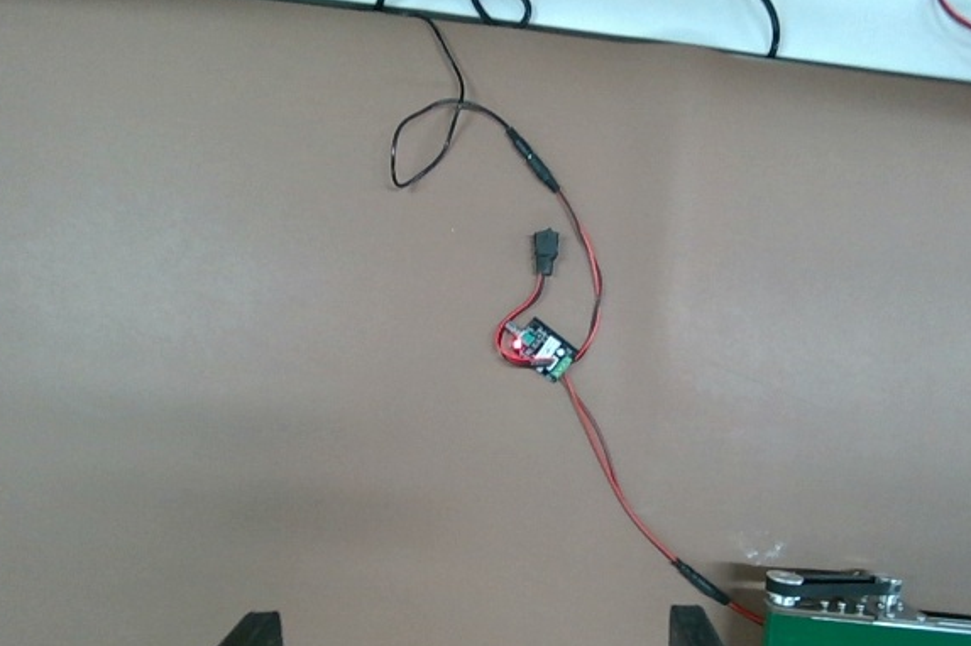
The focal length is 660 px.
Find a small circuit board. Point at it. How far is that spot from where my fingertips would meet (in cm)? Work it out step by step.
Where the fingertips would meet: at (480, 623), depth: about 16.4 cm
Small circuit board: at (552, 352), depth: about 55.9 cm
Forward = object depth - fingertip depth = 55.9 - 16.4 = 39.5 cm
Right of the fingertips: about 3.7 cm
Down from the fingertips: about -8.2 cm
Distance = sqrt(forward^2 + right^2 + down^2) = sqrt(39.5^2 + 3.7^2 + (-8.2)^2) = 40.5 cm
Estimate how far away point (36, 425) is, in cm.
56.3
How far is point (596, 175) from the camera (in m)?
0.568
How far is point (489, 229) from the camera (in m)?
0.567
